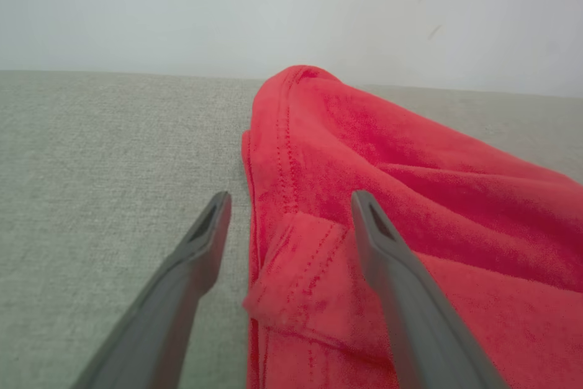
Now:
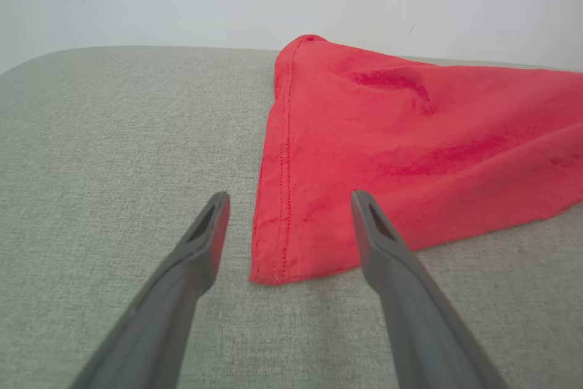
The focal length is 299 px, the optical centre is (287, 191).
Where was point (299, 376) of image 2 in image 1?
out of view
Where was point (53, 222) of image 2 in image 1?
out of view
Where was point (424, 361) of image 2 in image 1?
on the gripper
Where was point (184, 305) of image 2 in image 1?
on the gripper
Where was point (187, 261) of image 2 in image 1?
on the gripper
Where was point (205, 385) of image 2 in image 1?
out of view
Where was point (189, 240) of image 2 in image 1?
on the gripper
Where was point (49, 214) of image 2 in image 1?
out of view
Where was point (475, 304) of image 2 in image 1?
out of view
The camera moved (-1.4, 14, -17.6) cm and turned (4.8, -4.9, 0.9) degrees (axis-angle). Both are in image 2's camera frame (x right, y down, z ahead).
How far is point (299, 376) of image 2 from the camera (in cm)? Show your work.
Match in image 1: out of view, so can't triangulate
Estimated depth ≈ 12.7 cm
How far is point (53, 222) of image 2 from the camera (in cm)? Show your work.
Match in image 1: out of view, so can't triangulate
Estimated depth ≈ 17.0 cm
